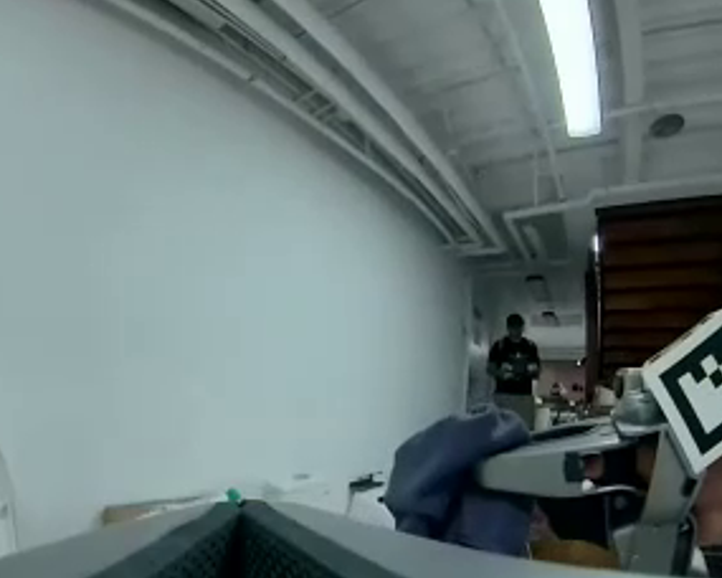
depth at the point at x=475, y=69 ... 2.0 metres
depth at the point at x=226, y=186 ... 1.5 metres
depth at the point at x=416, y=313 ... 3.0 metres
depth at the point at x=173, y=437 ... 1.2 metres
